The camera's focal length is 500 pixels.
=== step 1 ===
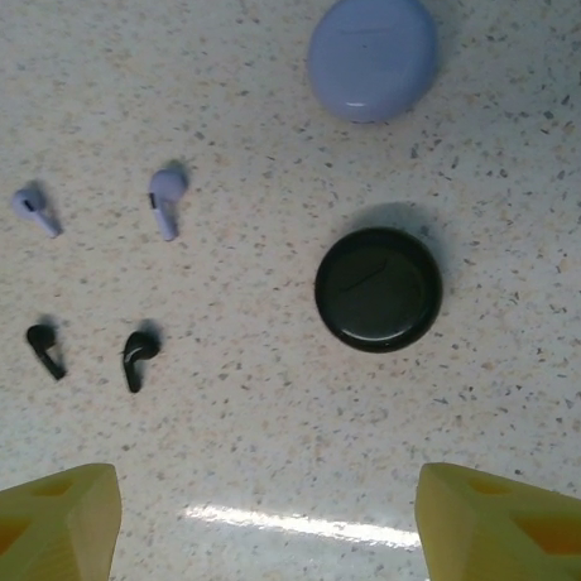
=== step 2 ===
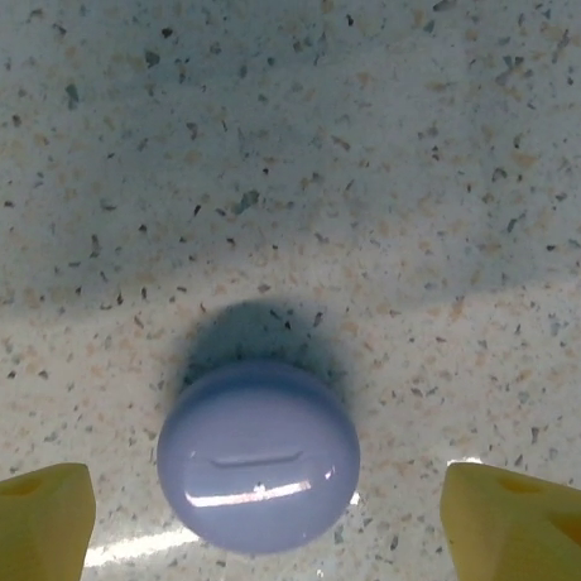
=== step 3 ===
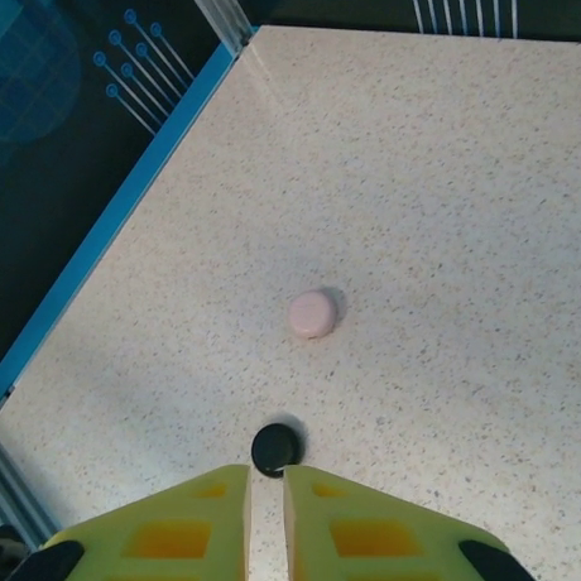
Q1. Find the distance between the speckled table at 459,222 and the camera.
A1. 0.467 meters

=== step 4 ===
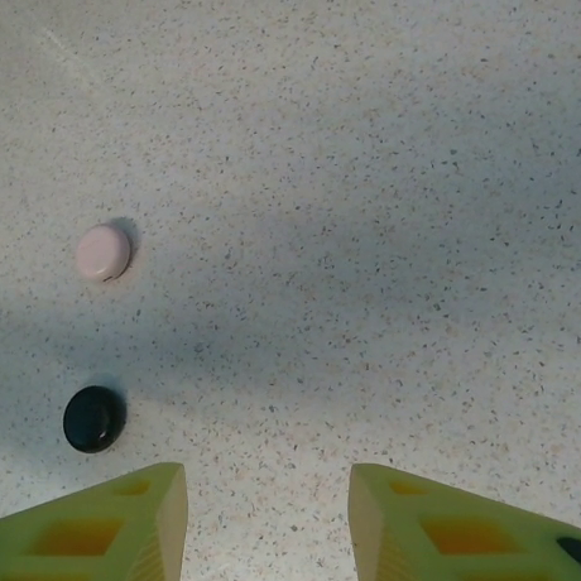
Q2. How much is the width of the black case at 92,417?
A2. 0.046 meters

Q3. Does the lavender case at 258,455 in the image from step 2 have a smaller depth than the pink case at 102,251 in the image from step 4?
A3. Yep

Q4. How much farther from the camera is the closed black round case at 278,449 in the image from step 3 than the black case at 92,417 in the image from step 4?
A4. 0.082 meters

